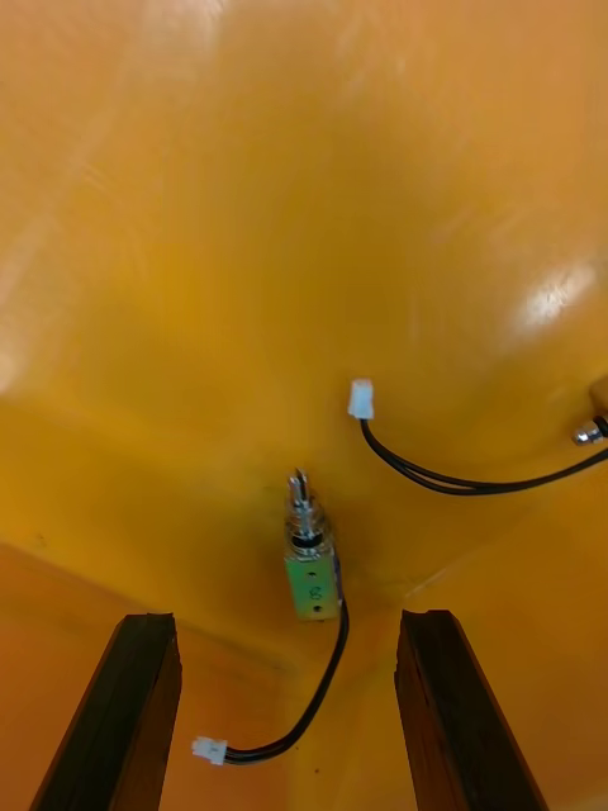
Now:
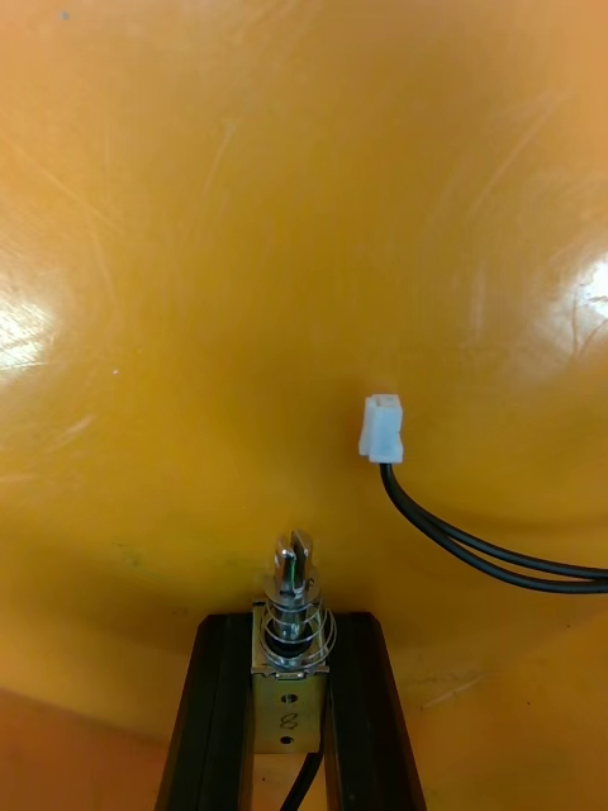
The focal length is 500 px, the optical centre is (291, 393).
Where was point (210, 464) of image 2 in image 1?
[258, 423]
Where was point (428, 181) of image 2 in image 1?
[382, 264]
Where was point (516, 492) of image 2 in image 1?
[446, 439]
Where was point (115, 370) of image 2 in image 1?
[207, 366]
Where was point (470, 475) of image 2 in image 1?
[417, 429]
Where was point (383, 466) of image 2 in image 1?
[361, 421]
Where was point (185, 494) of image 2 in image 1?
[241, 443]
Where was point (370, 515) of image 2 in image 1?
[356, 455]
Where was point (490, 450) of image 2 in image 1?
[428, 412]
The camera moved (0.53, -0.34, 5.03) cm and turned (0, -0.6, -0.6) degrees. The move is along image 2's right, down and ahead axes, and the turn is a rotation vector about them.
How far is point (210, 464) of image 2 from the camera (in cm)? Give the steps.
Same point in image 1: (258, 423)
Lens distortion: small
Without the rotation = (258, 423) rotated by (0, 0.6, 0.6) degrees = (263, 423)
Shift in x = 263 - 210 = 53 px
Pixels from centre = 263 - 291 = -28 px
Depth = (focal length * move right - pixels from centre * move ahead) / shift = (500 * 0.53 - (-28) * 5.03) / 53 = (265 - (-140.84)) / 53 = 405.84 / 53 = 7.7 cm
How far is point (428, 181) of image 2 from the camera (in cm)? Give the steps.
Same point in image 1: (382, 264)
Lens distortion: small
Without the rotation = (382, 264) rotated by (0, 0.6, 0.6) degrees = (389, 265)
Shift in y = 265 - 181 = 84 px
Pixels from centre = 265 - 393 = -128 px
Depth = (focal length * move down - pixels from centre * move ahead) / shift = (500 * (-0.34) - (-128) * 5.03) / 84 = (-170 - (-643.84)) / 84 = 473.84 / 84 = 5.6 cm
